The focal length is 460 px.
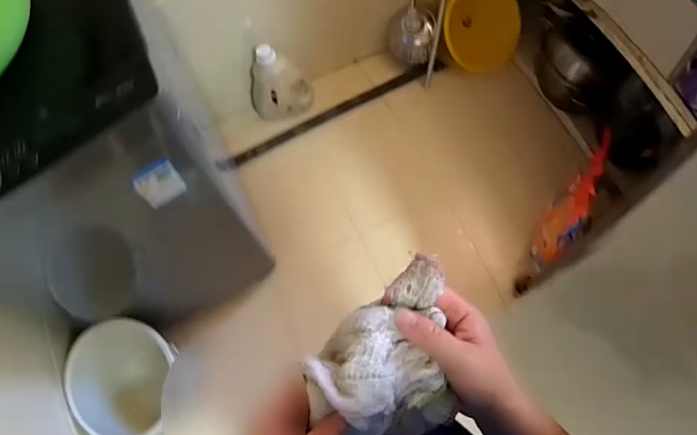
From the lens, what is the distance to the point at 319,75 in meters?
1.648

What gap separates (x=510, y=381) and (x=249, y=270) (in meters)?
1.045

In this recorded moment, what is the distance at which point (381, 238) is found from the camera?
1.418 meters

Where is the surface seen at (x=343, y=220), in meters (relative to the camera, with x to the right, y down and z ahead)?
(-0.016, 0.008, 1.419)

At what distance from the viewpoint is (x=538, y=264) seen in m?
1.271

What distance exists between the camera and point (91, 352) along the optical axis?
1.034 m

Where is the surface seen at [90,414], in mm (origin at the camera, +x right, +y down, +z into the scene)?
(-649, 512, 973)

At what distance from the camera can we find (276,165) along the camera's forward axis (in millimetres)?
1484

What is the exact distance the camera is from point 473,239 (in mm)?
1484

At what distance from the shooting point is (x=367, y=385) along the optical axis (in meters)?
0.300

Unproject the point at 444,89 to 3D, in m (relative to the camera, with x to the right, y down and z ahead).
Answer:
(0.364, -0.473, 1.645)

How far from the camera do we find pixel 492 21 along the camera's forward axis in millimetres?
1583

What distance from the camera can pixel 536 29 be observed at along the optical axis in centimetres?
156.9
